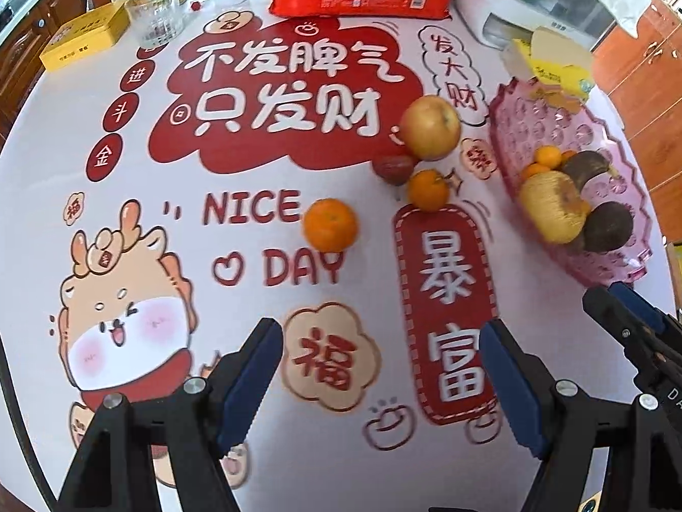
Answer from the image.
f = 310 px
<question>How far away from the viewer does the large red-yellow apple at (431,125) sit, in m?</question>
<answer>0.276 m</answer>
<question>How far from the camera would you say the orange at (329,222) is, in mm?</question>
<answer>244 mm</answer>
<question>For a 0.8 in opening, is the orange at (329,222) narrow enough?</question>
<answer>no</answer>
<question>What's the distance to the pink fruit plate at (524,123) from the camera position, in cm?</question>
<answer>34.2 cm</answer>
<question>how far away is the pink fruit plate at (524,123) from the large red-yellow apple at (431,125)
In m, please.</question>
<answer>0.155 m</answer>
